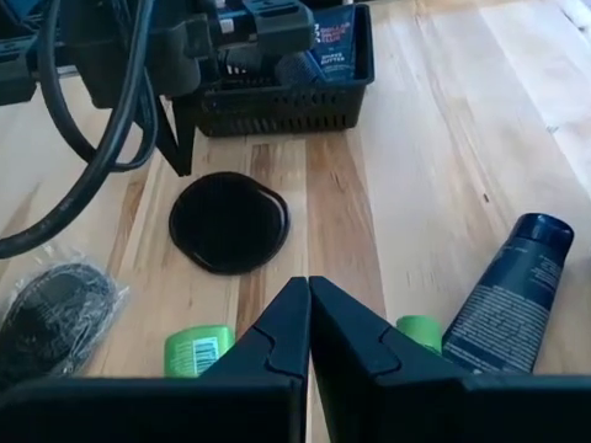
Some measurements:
the printed label at x=196, y=351 further than 10 centimeters from cam
Answer:
Yes
the dark blue squeeze tube at x=507, y=295 further than 30 centimeters from cam
Answer:
No
the spot at x=38, y=113 further than 22 centimeters from cam
Answer:
Yes
the spot at x=454, y=143 further than 68 centimeters from cam
Answer:
No
the spot at x=260, y=186 further than 10 centimeters from cam
Answer:
Yes
the spot at x=336, y=295 further than 7 centimeters from cam
Answer:
Yes
How far into the scene is the spot at x=228, y=64, counting from the camera? Use a full sentence.
Answer:
The spot at x=228, y=64 is at a depth of 34.7 centimeters.
Please tell me the depth of the spot at x=158, y=359 as seen from the camera. Use a full sentence.
Answer:
As far as I can tell, the spot at x=158, y=359 is 22.6 centimeters from the camera.
